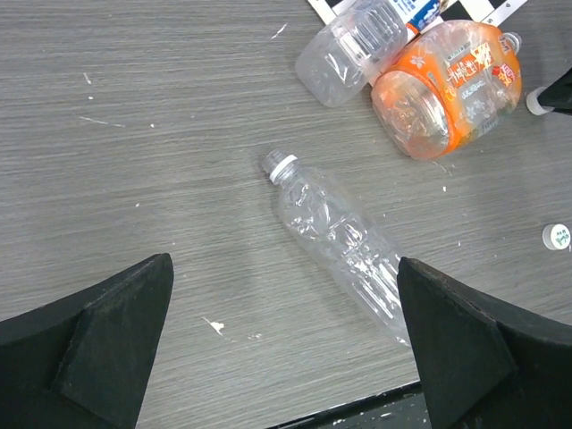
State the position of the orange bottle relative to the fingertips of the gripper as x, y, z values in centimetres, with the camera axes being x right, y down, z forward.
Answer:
14.9, -13.3, 20.8
